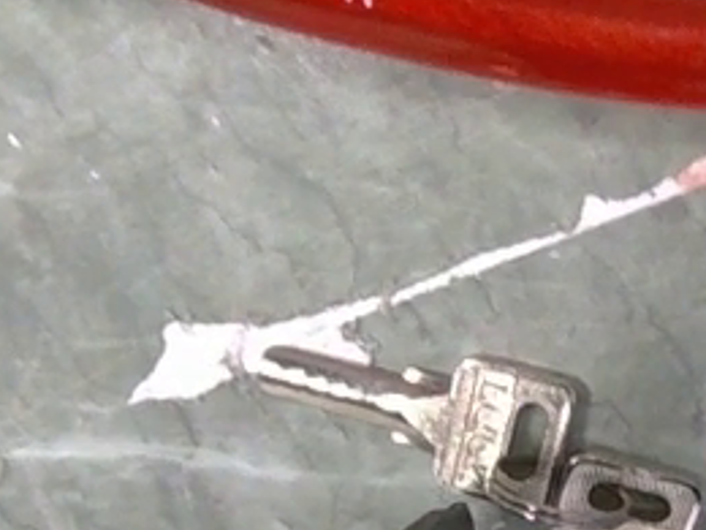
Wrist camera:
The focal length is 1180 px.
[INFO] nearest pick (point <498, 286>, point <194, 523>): point <498, 286>
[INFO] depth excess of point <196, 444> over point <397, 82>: 2.2 cm
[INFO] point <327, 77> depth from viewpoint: 14.9 cm
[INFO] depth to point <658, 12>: 12.6 cm
